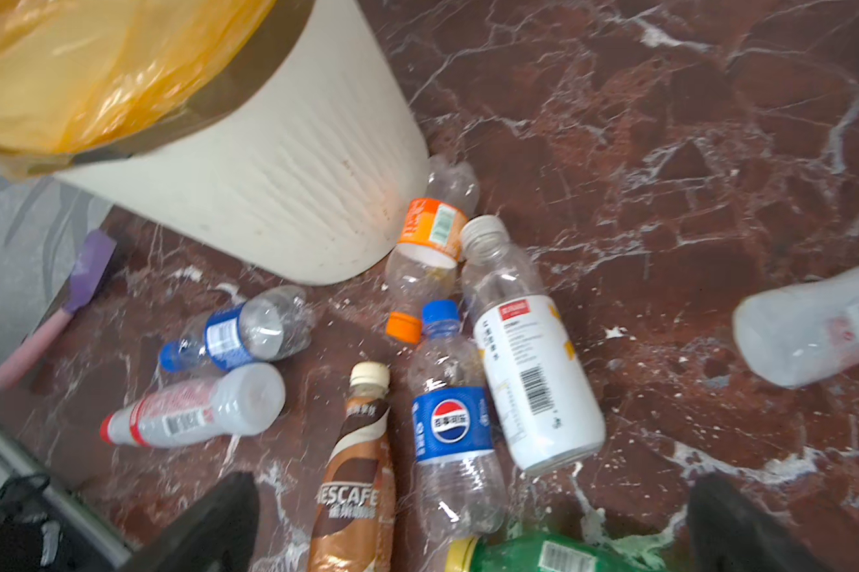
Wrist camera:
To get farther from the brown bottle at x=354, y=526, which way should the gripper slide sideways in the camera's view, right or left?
Right
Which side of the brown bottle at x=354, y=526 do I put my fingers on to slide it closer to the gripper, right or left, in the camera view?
Left
